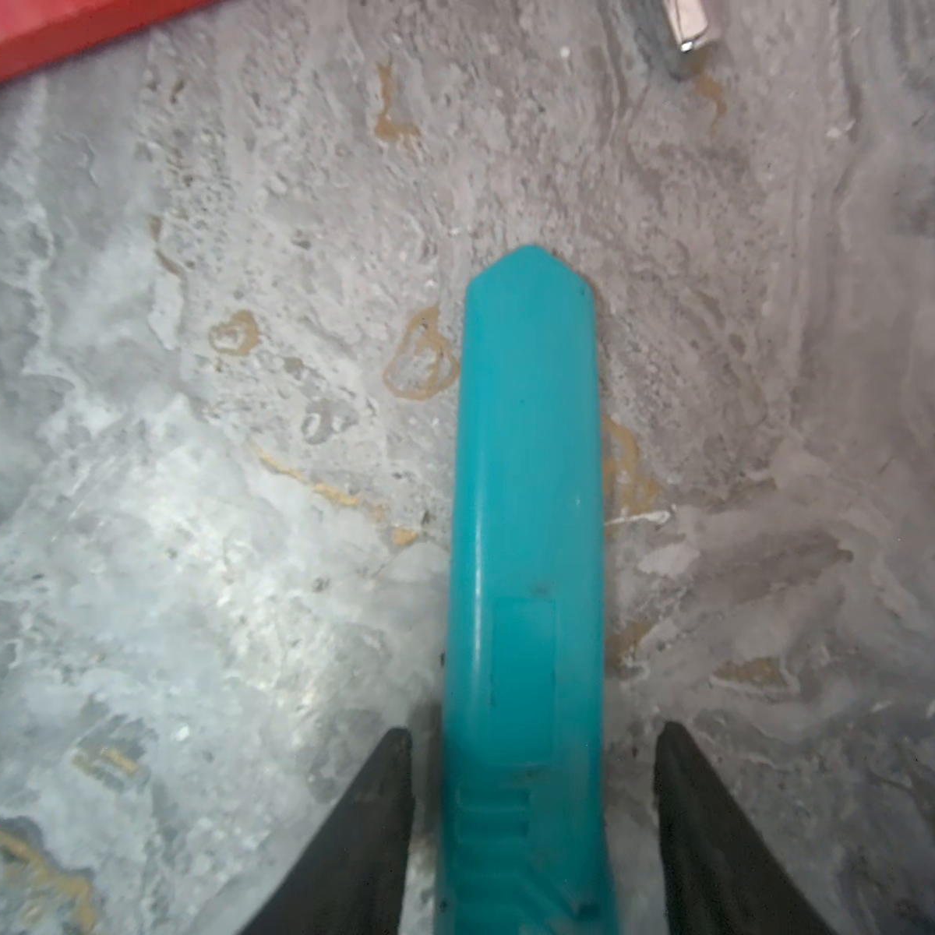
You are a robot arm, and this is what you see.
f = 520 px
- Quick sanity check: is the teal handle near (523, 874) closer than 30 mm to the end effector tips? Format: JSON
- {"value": true}
